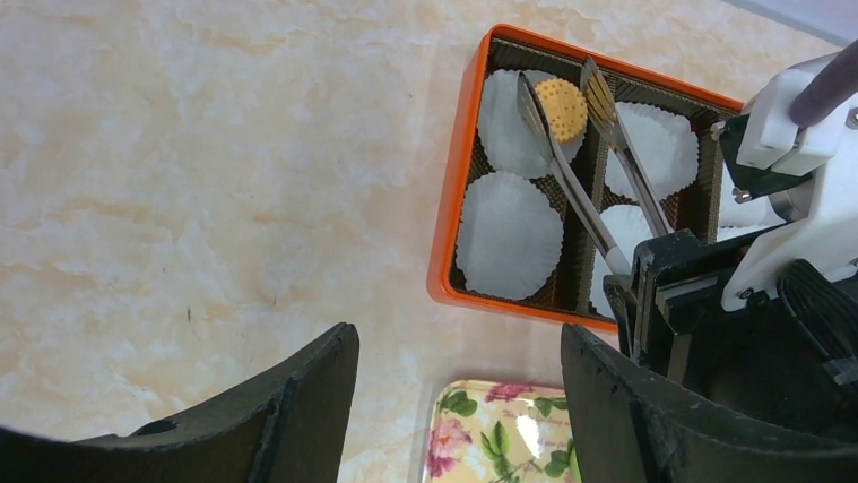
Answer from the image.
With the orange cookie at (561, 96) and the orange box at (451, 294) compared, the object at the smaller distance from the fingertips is the orange box.
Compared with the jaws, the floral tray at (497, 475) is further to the right in the image.
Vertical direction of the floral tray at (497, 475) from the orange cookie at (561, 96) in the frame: down
